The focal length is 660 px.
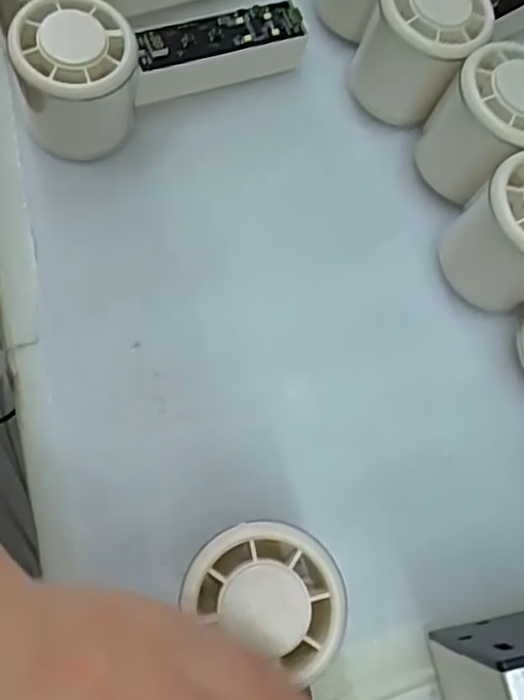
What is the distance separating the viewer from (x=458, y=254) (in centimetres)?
32.2

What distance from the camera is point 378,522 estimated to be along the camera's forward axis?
0.299m

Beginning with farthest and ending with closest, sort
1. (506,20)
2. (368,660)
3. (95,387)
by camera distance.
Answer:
(506,20), (95,387), (368,660)

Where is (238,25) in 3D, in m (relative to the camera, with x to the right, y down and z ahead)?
(-0.012, -0.168, 0.342)

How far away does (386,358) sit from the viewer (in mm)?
319

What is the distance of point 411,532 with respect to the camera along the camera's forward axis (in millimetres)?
296

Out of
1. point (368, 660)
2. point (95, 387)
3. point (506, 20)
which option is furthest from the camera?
point (506, 20)

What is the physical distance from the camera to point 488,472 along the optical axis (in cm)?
30.4

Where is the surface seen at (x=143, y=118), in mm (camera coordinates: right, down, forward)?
(-63, -123, 349)

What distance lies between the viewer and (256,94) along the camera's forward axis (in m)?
0.377

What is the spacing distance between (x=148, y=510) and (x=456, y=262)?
7.40 inches

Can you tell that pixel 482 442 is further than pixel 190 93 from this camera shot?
No

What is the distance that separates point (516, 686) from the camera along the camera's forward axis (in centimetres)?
20.1

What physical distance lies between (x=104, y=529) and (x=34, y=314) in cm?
10.9

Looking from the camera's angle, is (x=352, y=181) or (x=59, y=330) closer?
(x=59, y=330)

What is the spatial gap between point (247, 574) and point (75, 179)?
0.222m

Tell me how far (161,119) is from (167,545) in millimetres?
221

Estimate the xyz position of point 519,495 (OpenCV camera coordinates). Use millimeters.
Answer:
(117, 66, 300)

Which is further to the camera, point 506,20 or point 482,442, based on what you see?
point 506,20

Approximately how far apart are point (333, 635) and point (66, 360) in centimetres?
17.3

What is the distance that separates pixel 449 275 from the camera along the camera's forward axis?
1.077ft

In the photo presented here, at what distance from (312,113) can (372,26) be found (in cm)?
6.2

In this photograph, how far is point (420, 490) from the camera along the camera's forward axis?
11.95 inches
